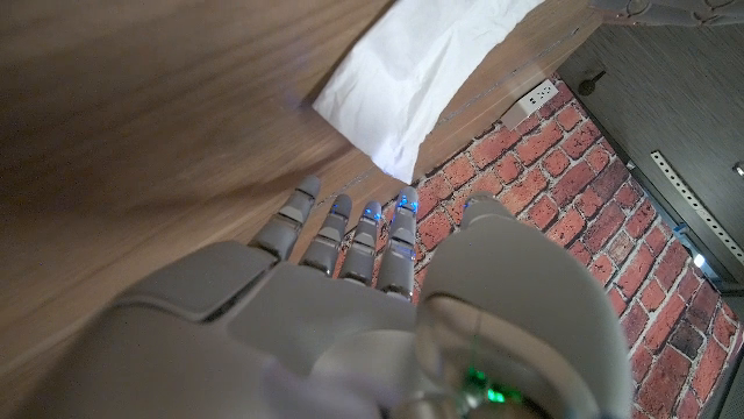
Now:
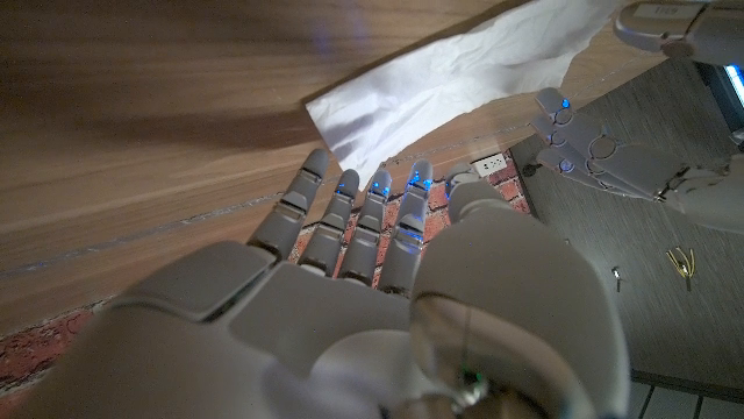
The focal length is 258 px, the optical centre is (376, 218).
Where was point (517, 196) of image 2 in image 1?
[581, 120]
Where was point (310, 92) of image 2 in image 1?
[312, 85]
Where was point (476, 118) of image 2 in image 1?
[509, 47]
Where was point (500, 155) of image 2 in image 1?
[547, 81]
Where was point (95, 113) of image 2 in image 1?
[115, 188]
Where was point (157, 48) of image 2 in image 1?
[135, 99]
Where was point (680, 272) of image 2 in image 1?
out of view
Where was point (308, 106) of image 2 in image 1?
[315, 105]
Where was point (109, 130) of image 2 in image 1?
[136, 200]
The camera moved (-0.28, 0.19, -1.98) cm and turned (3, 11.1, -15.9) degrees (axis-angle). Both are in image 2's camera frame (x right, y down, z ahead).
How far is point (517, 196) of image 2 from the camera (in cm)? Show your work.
Match in image 1: (581, 120)
Lens distortion: small, but non-square pixels can throw off triangulation
Estimated depth ~ 92.4 cm
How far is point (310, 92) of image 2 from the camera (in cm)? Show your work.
Match in image 1: (312, 85)
Lens distortion: small, but non-square pixels can throw off triangulation
Estimated depth ~ 14.1 cm
